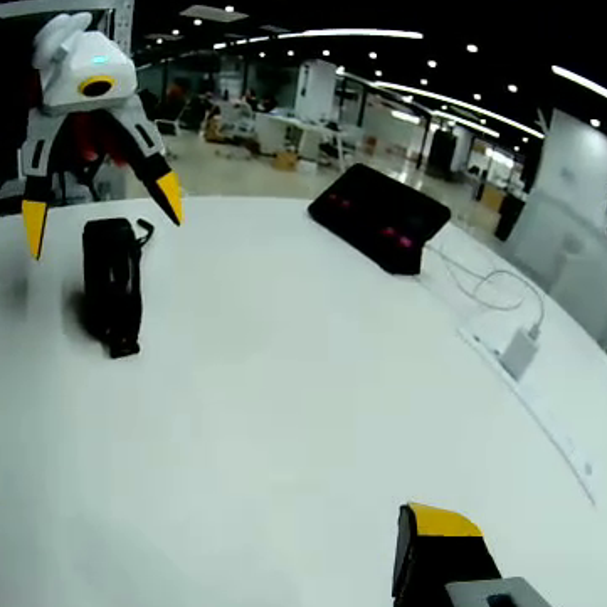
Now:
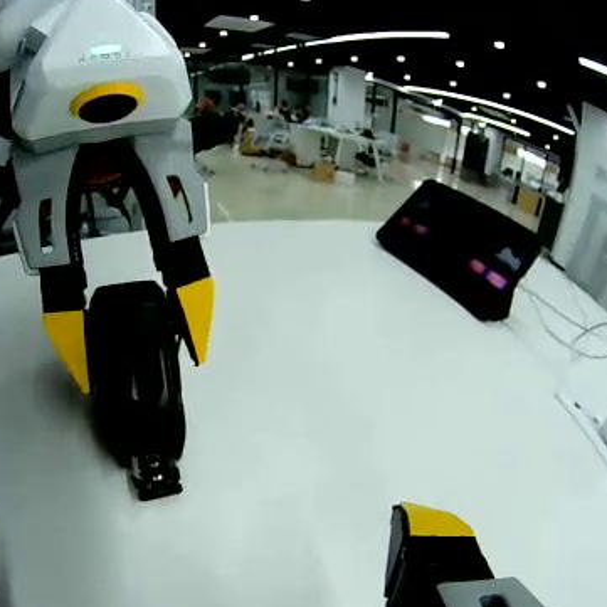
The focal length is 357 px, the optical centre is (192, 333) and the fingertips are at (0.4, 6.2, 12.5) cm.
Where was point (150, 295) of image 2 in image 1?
[124, 224]
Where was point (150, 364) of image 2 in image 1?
[122, 263]
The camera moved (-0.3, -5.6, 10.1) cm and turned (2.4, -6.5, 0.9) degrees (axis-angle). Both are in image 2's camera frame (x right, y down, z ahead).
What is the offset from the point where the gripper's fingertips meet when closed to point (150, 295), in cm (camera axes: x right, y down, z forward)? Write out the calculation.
Same point in image 1: (124, 224)
Lens distortion: too large to triangulate
Depth by eye: about 17.5 cm
Right of the camera = (x - centre x) * depth / focal length = (150 - 192) * 17.5 / 357 = -2.1 cm
Down from the camera = (y - centre y) * depth / focal length = (295 - 333) * 17.5 / 357 = -1.9 cm
From the fingertips = (right, down, depth) - fingertips = (-2.1, -1.9, 17.5) - (0.4, 6.2, 12.5) = (-2.5, -8.1, 5.0) cm
Would the fingertips close on that exact spot? no
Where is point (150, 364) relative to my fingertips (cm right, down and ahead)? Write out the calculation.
Same point in image 1: (122, 263)
Lens distortion: small
Corrected for the turn = (122, 263) rotated by (-2.4, 6.5, -0.9) degrees = (163, 280)
Shift in y = 280 - 364 = -84 px
Pixels from centre = 280 - 333 = -53 px
Depth = (focal length * move down - pixels from centre * move ahead) / shift = (357 * (-5.6) - (-53) * 10.1) / (-84) = (-1999.2 - (-535.3)) / (-84) = -1463.9 / (-84) = 17.4 cm
Right of the camera = (x - centre x) * depth / focal length = (150 - 192) * 17.4 / 357 = -2.0 cm
Down from the camera = (y - centre y) * depth / focal length = (364 - 333) * 17.4 / 357 = 1.5 cm
From the fingertips = (right, down, depth) - fingertips = (-2.0, 1.5, 17.4) - (0.4, 6.2, 12.5) = (-2.4, -4.7, 4.9) cm
Would the fingertips close on that exact spot? no
